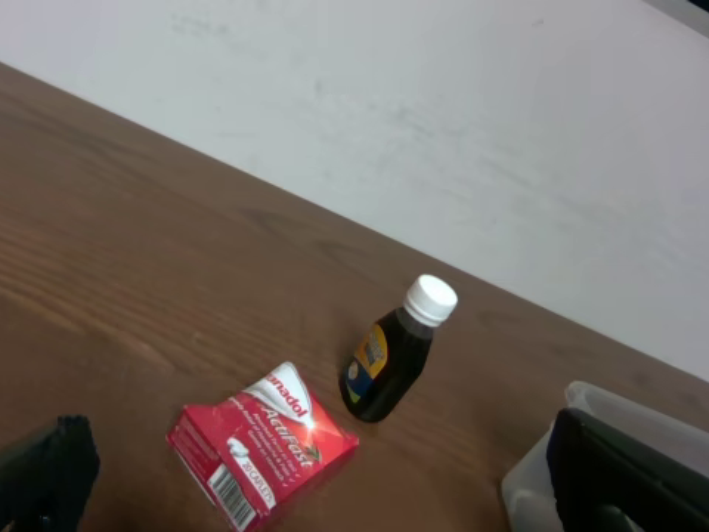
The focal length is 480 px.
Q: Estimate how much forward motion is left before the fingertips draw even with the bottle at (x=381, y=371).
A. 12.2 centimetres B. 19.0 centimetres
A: B
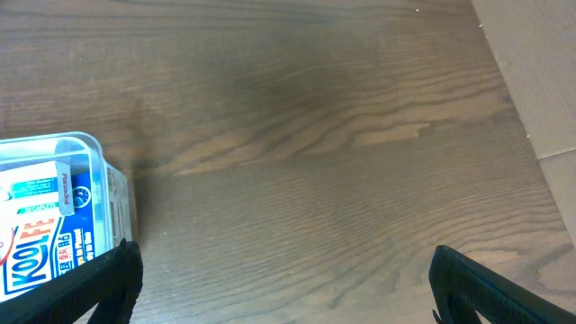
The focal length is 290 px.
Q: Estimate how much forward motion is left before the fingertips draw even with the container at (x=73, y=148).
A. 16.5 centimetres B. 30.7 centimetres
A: A
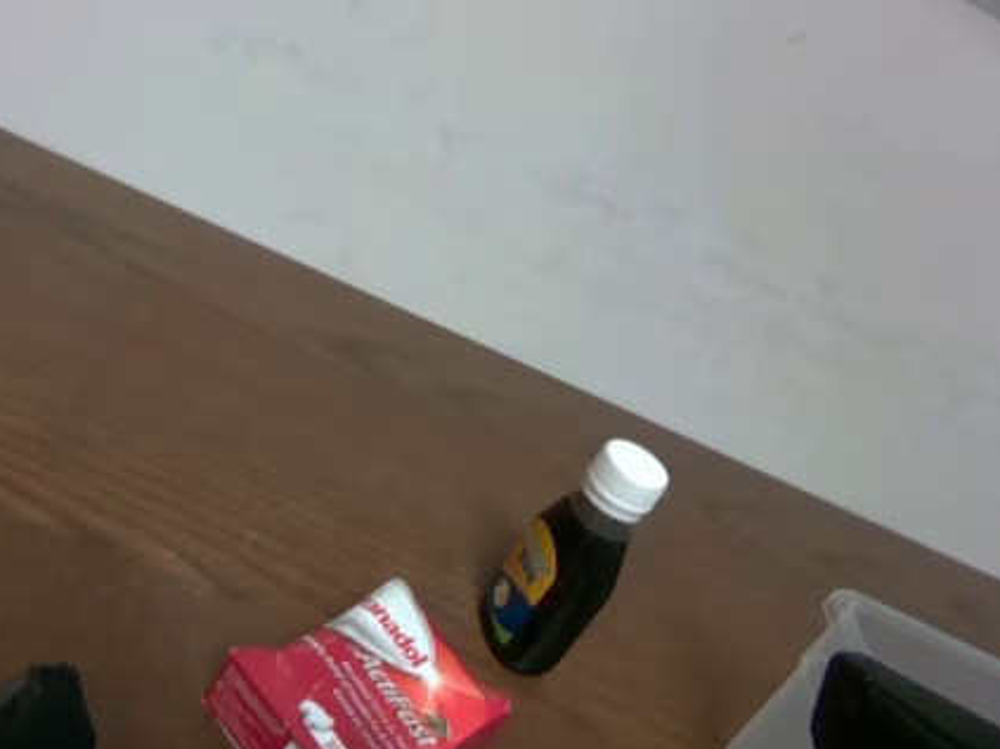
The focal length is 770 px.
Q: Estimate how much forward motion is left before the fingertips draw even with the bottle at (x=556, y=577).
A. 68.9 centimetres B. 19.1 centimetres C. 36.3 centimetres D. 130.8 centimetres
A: B
